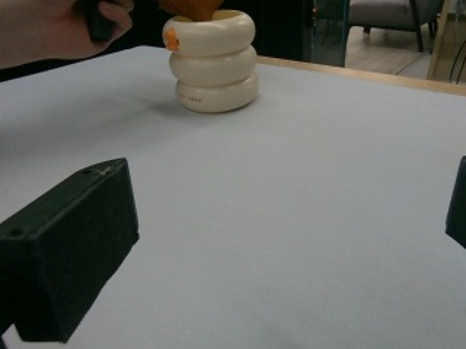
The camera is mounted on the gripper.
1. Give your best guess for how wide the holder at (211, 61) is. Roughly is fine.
0.10 meters
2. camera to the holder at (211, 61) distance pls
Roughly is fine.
0.34 meters
